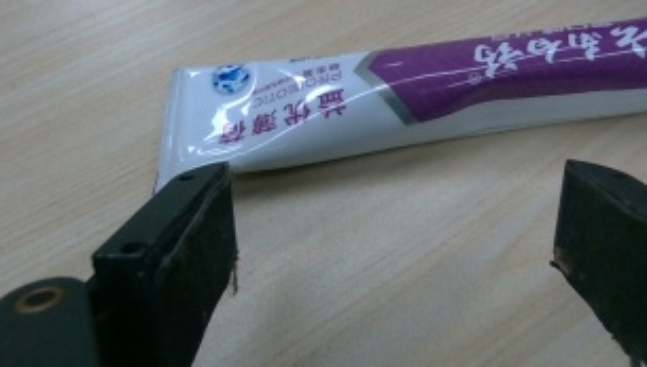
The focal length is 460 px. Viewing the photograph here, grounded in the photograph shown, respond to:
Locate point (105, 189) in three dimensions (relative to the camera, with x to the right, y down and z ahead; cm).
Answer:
(-6.7, 0.2, 14.8)

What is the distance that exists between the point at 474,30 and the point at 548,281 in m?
0.096

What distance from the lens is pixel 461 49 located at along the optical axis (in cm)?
12.9

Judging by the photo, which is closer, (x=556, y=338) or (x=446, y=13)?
(x=556, y=338)

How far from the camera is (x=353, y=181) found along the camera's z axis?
143 mm

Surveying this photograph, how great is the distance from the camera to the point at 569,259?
3.45 inches

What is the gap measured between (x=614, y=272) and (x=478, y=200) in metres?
0.063

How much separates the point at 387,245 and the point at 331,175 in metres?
0.028

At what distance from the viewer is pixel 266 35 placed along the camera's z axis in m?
0.174

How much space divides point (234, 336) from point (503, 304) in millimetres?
72

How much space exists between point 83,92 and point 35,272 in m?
0.064

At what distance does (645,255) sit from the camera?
0.067 meters

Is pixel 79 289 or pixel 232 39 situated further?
pixel 232 39

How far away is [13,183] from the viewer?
151 millimetres

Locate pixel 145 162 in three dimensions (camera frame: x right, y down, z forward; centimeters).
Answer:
(-5.6, -0.7, 15.1)

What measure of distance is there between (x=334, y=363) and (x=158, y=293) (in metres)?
0.066

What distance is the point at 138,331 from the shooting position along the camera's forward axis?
0.069 meters

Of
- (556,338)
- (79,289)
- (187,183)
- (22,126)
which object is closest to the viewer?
(79,289)

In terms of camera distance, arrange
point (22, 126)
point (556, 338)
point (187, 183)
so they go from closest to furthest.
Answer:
point (187, 183)
point (556, 338)
point (22, 126)

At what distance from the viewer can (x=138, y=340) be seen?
0.070 metres

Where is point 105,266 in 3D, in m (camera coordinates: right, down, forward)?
(-0.030, 0.011, 0.067)

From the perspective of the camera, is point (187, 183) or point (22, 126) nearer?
point (187, 183)

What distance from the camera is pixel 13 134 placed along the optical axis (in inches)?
6.28
